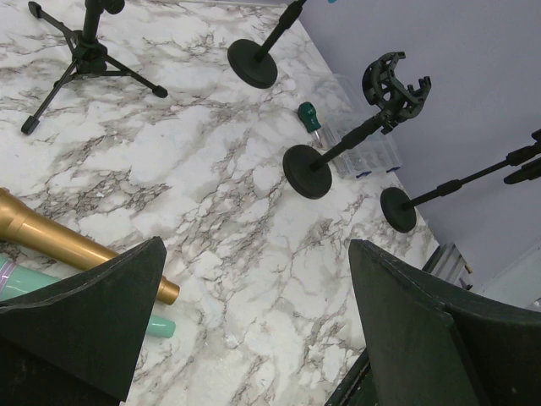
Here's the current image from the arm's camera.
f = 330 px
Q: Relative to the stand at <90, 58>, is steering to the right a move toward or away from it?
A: away from
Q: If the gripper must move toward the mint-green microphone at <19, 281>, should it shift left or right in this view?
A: left
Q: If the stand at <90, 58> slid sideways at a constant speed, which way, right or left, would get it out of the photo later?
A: right
